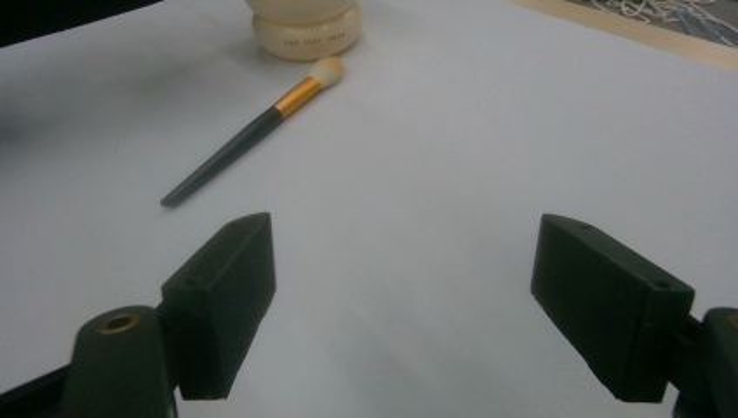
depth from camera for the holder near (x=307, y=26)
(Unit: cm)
31.6

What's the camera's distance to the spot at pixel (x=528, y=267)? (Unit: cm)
19.3

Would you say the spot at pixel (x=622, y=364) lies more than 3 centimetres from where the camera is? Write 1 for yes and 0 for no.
1

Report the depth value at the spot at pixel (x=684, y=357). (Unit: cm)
6.6

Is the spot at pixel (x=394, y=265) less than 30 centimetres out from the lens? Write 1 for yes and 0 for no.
1

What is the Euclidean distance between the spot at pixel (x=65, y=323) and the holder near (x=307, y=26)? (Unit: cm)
26.6

